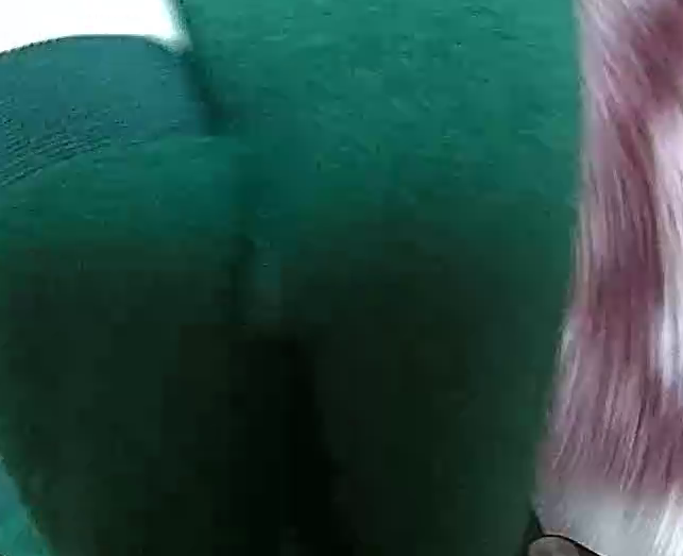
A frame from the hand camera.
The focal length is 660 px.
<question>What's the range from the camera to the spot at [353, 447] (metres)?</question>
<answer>Approximately 0.06 m</answer>
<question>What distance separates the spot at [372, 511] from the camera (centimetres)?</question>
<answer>Approximately 6 cm</answer>
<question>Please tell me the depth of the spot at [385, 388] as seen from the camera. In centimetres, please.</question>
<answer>Approximately 6 cm</answer>
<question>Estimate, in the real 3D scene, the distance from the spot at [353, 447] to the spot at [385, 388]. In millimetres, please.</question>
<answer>Approximately 6 mm</answer>
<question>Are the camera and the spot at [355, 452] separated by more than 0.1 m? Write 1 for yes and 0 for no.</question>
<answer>0</answer>
